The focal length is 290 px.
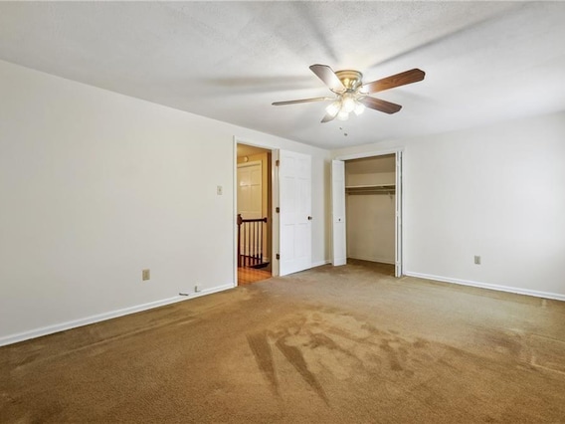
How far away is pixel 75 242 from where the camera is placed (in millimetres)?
2823

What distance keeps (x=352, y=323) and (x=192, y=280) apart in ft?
6.76

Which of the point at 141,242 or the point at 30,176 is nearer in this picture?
the point at 30,176

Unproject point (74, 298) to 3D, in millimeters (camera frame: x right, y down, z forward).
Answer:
(-1976, 819, 2821)

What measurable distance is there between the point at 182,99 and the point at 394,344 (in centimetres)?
320

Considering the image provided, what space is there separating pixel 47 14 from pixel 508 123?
16.1 ft

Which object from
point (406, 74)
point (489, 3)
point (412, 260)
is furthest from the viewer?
point (412, 260)

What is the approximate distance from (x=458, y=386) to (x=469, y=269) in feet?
9.50

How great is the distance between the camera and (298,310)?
3.20 meters

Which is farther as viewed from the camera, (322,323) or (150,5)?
(322,323)

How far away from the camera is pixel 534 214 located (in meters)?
3.58

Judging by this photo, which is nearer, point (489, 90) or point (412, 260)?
point (489, 90)

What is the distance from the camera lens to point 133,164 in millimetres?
3198

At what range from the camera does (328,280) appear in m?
4.49

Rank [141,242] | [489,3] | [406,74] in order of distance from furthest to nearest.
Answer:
[141,242] → [406,74] → [489,3]

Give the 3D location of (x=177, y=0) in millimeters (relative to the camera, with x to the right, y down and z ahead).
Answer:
(-599, -1214, 1677)

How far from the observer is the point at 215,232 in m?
3.95

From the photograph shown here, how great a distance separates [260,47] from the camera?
2113mm

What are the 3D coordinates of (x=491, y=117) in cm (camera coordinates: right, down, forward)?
(276, -124, 366)

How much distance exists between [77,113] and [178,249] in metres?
1.72

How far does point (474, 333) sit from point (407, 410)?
1.39 m

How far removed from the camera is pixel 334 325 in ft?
9.02

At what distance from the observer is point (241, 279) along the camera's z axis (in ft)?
15.3
